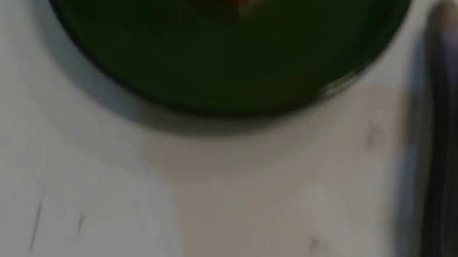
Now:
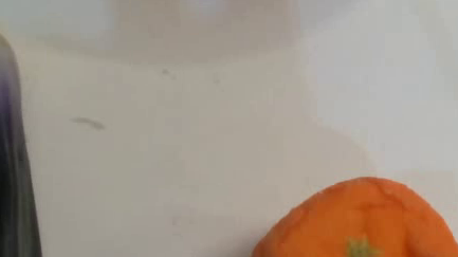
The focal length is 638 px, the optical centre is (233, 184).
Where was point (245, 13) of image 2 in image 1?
out of view
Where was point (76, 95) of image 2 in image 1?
out of view
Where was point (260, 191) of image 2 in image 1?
out of view
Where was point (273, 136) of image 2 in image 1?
out of view
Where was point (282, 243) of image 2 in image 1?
out of view
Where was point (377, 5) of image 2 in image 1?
out of view
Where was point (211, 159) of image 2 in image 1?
out of view
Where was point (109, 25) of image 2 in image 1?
out of view
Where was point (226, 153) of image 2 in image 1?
out of view
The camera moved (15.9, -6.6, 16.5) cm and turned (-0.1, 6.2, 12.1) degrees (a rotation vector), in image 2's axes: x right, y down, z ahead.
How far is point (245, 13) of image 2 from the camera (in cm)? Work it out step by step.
Match in image 1: out of view, so can't triangulate
Depth by eye: about 25.4 cm
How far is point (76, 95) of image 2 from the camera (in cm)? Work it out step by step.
Match in image 1: out of view, so can't triangulate
Depth by eye: about 23.7 cm
